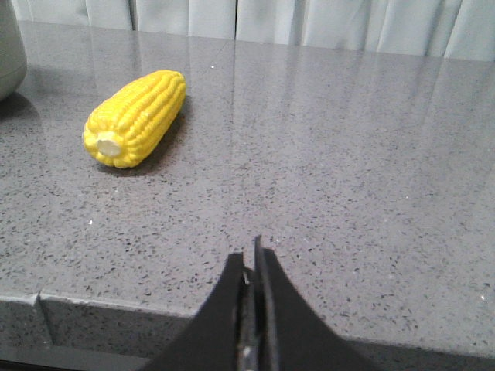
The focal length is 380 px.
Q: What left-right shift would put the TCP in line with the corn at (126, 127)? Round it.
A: Something like 9 centimetres to the left.
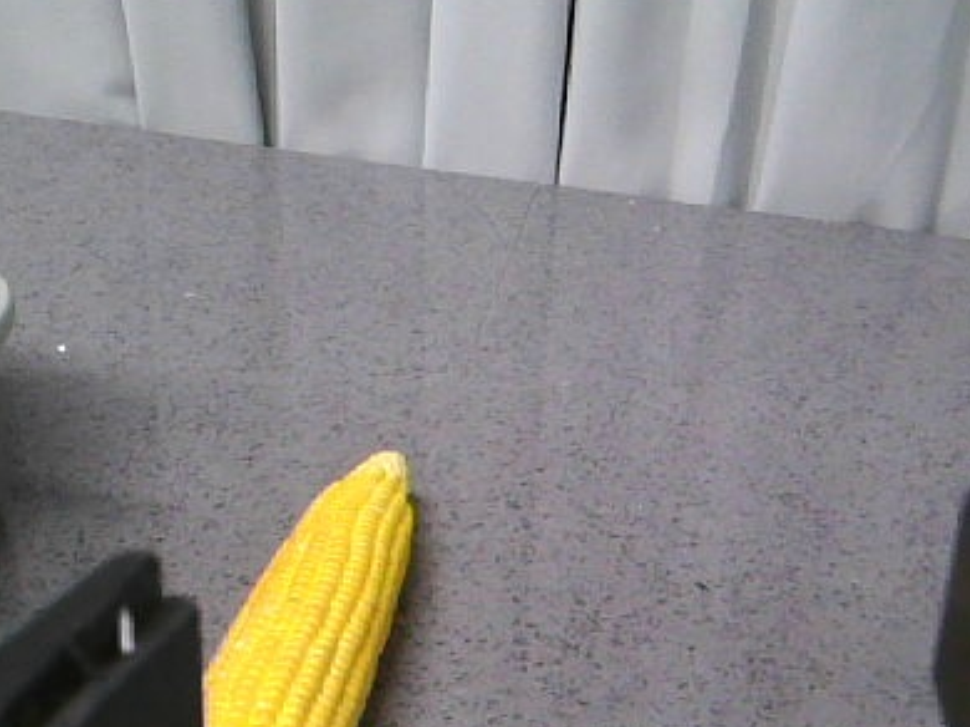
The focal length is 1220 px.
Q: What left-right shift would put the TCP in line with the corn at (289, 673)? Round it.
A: Something like 8 centimetres to the left.
